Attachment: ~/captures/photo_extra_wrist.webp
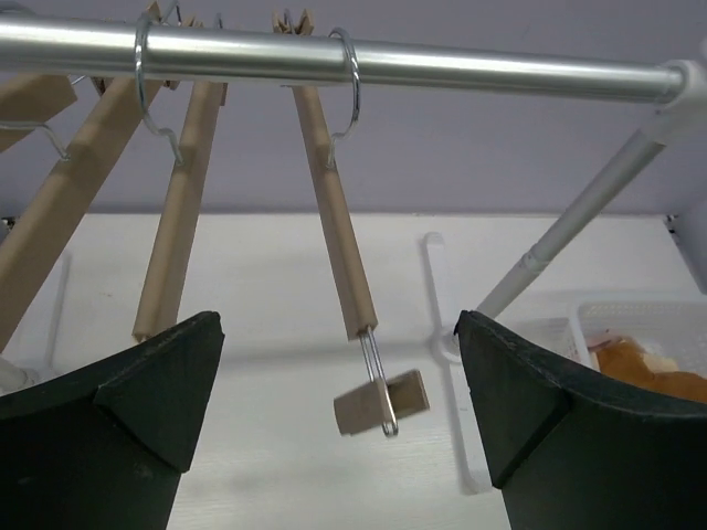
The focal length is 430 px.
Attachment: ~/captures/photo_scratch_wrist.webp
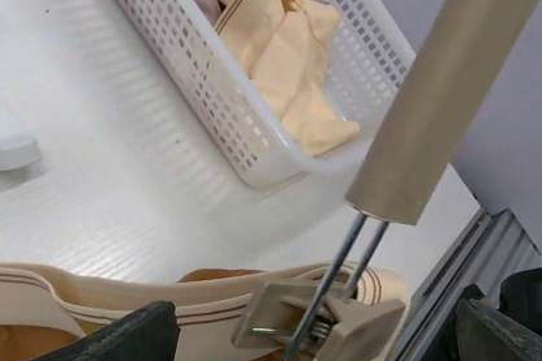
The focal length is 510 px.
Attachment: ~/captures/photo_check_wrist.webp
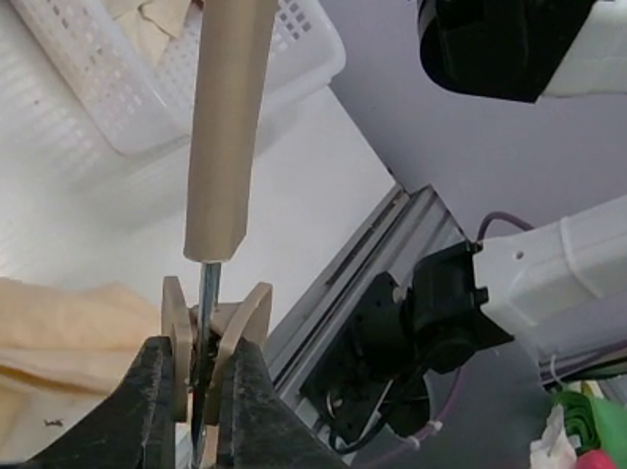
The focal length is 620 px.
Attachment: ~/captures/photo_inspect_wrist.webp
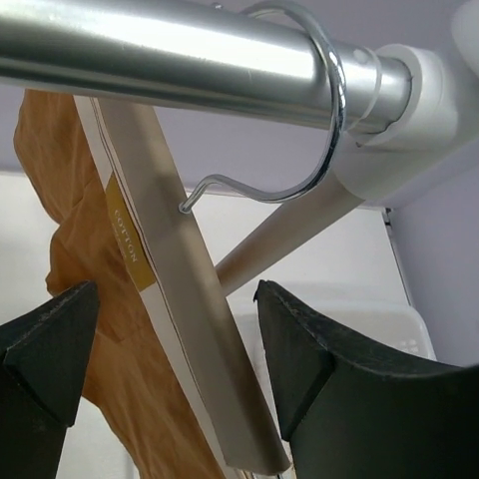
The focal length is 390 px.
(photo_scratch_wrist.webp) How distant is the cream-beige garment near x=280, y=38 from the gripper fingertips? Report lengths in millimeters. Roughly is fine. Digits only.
418
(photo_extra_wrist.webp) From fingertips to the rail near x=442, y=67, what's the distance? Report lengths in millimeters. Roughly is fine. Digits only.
123
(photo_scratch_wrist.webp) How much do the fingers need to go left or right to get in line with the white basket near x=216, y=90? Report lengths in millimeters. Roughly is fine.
88 left
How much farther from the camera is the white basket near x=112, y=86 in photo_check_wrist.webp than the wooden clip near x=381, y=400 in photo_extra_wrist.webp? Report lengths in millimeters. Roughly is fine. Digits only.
235
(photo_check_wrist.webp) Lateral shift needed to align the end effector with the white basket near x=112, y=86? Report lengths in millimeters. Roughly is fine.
74 left
